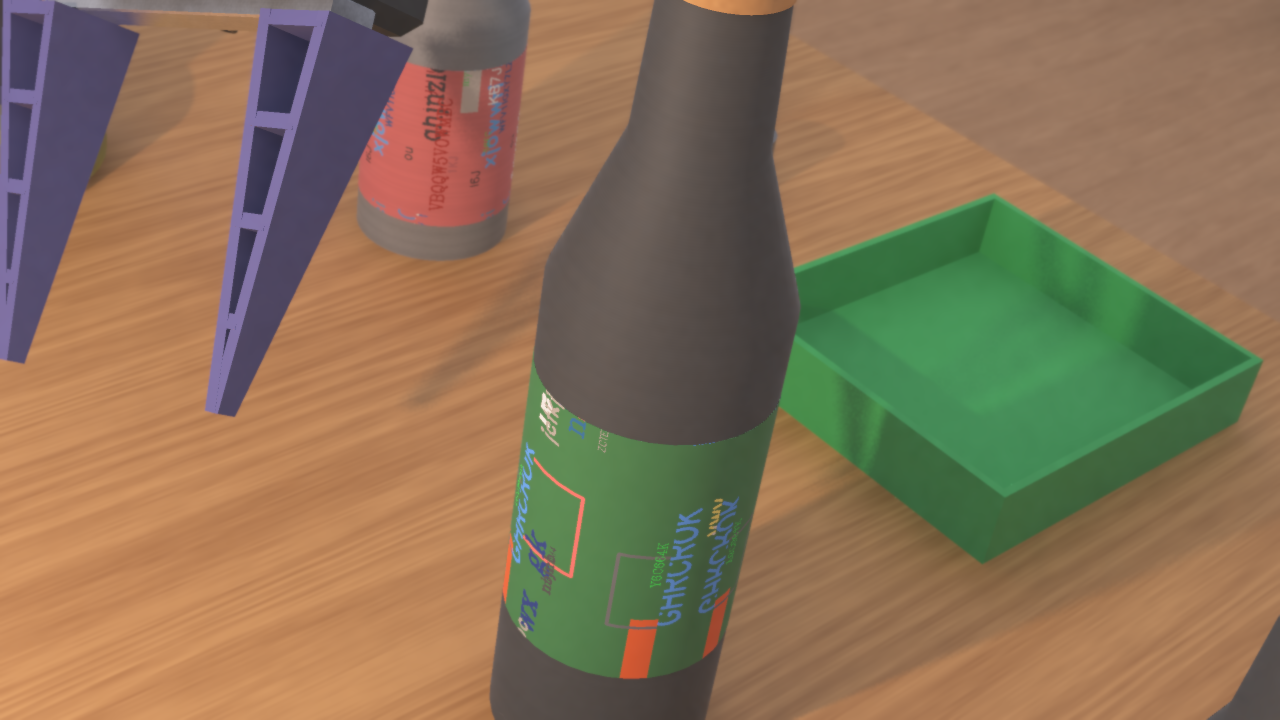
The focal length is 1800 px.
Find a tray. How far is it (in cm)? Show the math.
Location: (1001, 372)
Opposite edges: (803, 264), (1142, 474)
Apparent size = sqrt((1142 - 803)**2 + (474 - 264)**2) = 399 px
Real size ~ 13.7 cm
Distance from the camera = focal length * real size / apparent size = 1800 * 13.7 / 399 = 61.8 cm
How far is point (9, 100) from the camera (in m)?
0.44
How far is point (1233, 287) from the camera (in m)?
2.14
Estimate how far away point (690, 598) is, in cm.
43.9
